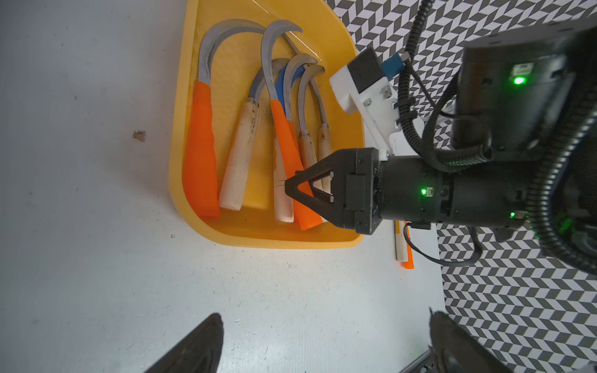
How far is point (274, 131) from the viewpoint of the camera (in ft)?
0.993

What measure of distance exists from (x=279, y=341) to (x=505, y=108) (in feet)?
0.997

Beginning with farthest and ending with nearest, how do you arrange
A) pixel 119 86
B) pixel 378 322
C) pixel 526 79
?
pixel 378 322 > pixel 119 86 > pixel 526 79

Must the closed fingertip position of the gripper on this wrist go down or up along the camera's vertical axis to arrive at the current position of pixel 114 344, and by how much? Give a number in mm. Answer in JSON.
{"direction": "down", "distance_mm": 61}

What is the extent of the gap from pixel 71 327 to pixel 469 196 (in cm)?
30.5

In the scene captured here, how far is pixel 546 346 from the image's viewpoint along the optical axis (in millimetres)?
526

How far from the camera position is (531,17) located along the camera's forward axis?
1.601 feet

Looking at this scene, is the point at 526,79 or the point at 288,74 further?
the point at 288,74

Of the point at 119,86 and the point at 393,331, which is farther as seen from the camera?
the point at 393,331

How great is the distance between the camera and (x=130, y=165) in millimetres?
191

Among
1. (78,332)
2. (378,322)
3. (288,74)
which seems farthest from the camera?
(378,322)

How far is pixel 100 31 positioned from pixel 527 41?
12.74 inches

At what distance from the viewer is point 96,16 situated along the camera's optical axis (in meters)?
0.193

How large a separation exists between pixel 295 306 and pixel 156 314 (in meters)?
0.161

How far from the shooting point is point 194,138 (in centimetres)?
22.4

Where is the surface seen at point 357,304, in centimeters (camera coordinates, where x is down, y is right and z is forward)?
(18.2, 8.4, 37.2)

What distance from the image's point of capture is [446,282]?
2.315ft

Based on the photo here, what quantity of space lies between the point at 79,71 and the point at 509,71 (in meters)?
0.315

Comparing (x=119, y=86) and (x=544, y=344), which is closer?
(x=119, y=86)

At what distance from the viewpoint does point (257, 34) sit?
0.312 meters

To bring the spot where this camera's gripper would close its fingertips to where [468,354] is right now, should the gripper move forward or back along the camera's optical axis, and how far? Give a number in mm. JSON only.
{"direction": "back", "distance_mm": 32}

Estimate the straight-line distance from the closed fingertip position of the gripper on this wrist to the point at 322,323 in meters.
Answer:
0.255

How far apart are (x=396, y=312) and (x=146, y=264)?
1.511 feet

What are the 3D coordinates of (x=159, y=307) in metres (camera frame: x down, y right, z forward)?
(0.095, -0.137, 0.190)

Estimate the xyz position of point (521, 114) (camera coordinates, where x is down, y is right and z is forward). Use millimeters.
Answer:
(-44, 122, 120)

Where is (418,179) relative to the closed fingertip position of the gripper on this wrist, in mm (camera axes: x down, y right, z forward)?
(-62, 87, 73)

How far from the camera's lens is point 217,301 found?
22.3cm
